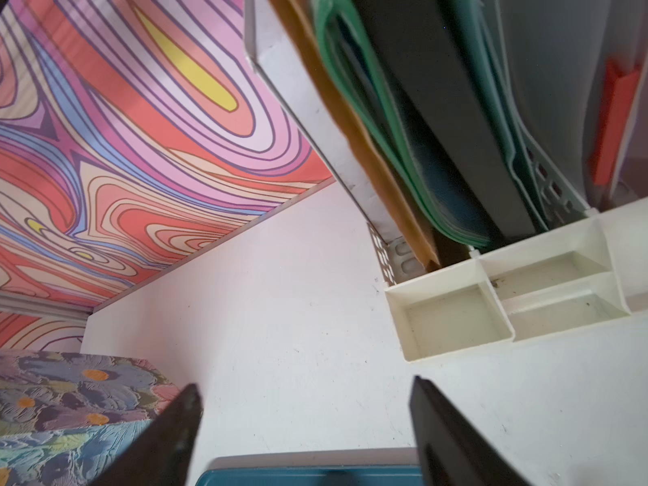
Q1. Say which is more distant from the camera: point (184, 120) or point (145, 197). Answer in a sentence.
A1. That's point (145, 197).

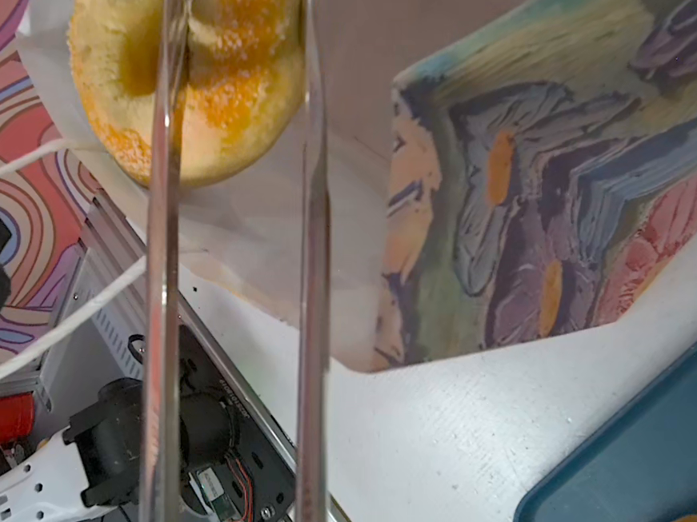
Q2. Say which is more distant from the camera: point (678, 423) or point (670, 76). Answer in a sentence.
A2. That's point (678, 423).

